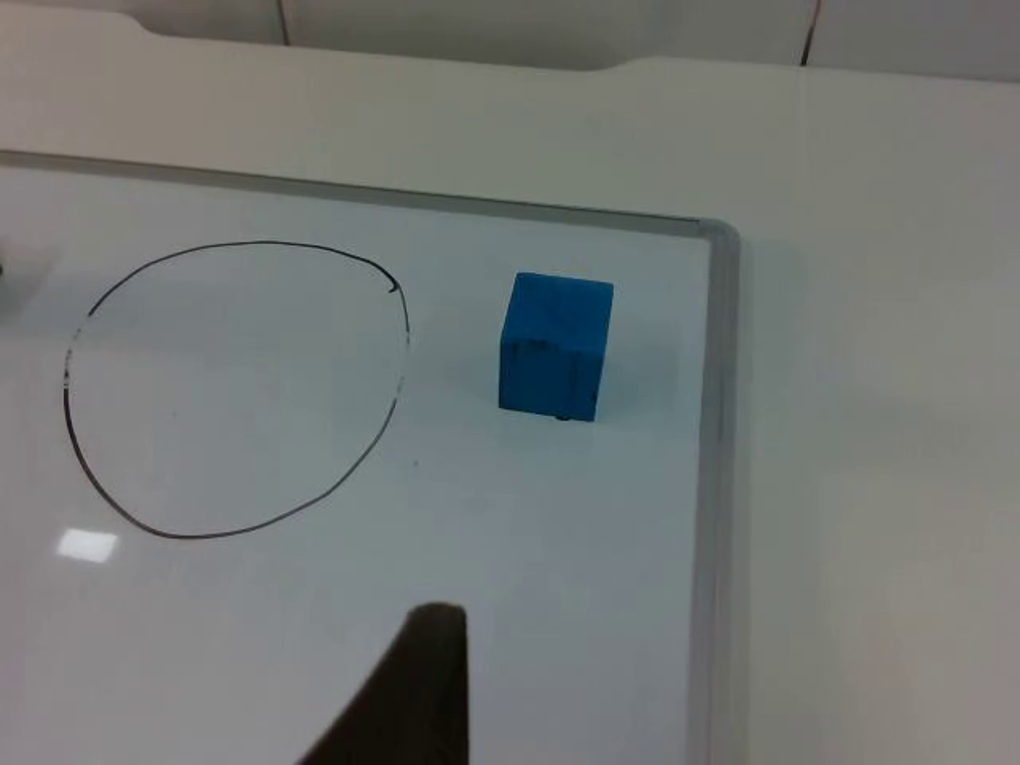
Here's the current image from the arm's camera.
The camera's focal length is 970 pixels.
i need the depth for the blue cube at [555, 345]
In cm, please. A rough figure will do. Around 46 centimeters
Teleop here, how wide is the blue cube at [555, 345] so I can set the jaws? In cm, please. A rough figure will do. Around 5 centimeters
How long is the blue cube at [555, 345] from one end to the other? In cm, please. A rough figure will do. Around 7 centimeters
